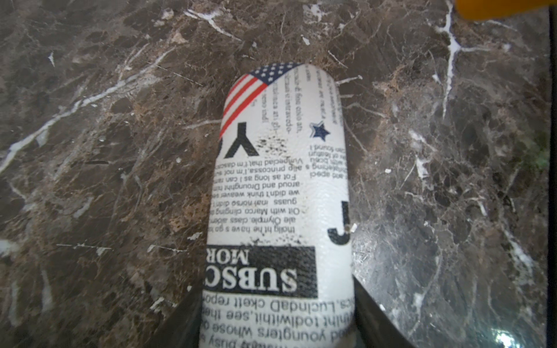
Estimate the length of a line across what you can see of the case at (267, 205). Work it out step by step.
Actual size ≈ 5.7 cm
Edges: (210, 205), (348, 205)
Apparent size = 348 − 210 = 138 px
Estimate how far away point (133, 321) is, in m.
0.12
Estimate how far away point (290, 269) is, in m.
0.07
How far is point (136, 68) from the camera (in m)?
0.18
